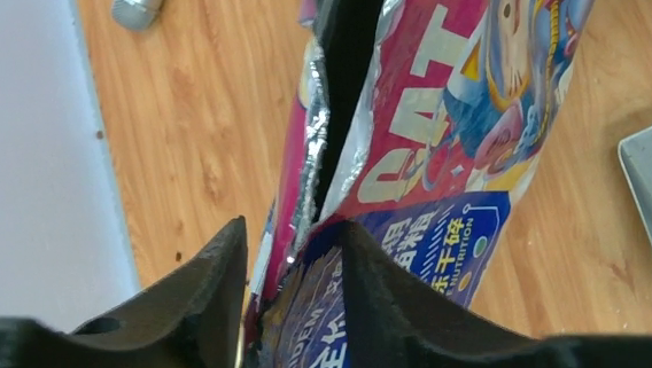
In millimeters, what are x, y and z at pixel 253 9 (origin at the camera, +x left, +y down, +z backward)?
(73, -173, -484)

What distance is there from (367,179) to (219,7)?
1.405ft

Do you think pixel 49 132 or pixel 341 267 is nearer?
pixel 341 267

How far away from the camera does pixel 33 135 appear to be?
555 mm

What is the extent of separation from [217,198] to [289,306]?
0.410 meters

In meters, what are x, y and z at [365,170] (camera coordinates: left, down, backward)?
(-0.010, -0.004, -0.129)

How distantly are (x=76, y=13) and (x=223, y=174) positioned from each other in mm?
321

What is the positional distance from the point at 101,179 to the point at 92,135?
58 millimetres

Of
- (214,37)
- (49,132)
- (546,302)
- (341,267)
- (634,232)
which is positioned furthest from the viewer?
(49,132)

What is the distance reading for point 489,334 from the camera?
7.2 centimetres

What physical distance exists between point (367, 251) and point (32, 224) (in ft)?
1.751

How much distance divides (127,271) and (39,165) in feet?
0.543

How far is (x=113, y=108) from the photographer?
0.594 m

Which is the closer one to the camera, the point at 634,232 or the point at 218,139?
the point at 634,232

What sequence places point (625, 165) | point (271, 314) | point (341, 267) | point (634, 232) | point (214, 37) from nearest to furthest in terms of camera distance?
point (271, 314) → point (341, 267) → point (625, 165) → point (634, 232) → point (214, 37)

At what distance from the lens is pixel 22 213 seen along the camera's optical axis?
52.4 centimetres

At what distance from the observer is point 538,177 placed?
378mm

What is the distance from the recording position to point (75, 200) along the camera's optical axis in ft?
1.911

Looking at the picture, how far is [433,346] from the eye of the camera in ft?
0.207

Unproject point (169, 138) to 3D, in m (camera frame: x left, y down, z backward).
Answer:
(0.179, -0.052, -0.553)

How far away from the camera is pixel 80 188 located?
0.592 meters

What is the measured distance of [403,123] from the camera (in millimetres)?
135

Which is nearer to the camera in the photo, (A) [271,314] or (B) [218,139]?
(A) [271,314]
